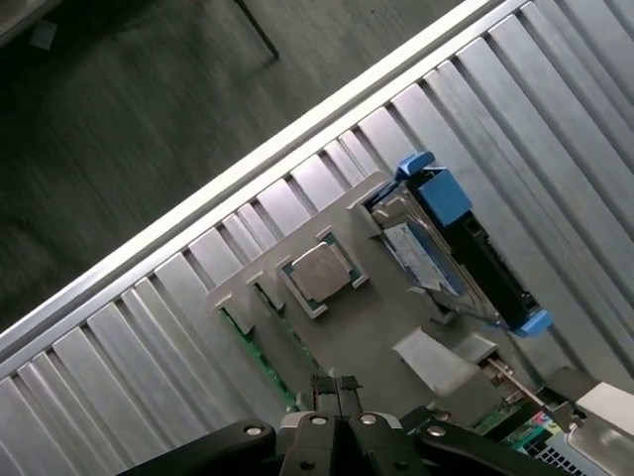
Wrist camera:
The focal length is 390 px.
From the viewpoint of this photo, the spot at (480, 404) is 22.4 cm away.
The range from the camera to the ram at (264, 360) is 34.8 cm.
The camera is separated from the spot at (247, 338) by 34.5 cm.
